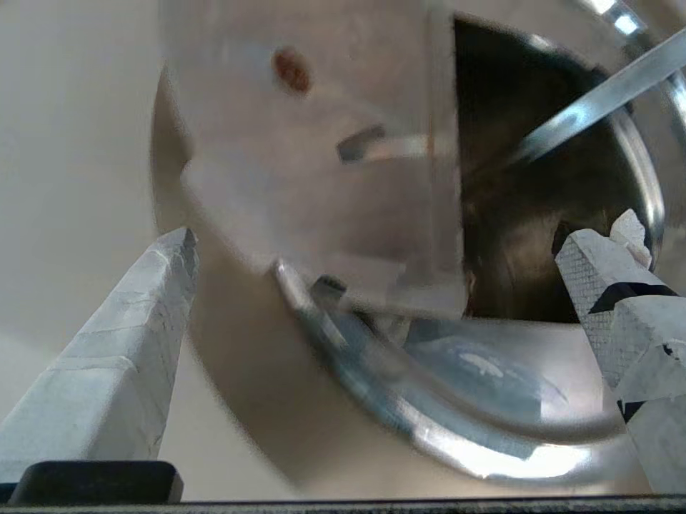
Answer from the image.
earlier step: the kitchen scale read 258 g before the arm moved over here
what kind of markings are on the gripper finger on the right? black bands over a whitish wrap
Checking: how far is pixel x=557, y=382 from pixel x=381, y=54 in cm? Answer in a sentence. Measured point to point, pixel x=557, y=382 and pixel x=381, y=54 are 14.4 centimeters apart.
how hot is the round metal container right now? can't tell from a photo
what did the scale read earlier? 258 g
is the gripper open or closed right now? it's open, with its two fingers spread well apart.
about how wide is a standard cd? a standard cd is about 12 cm across.
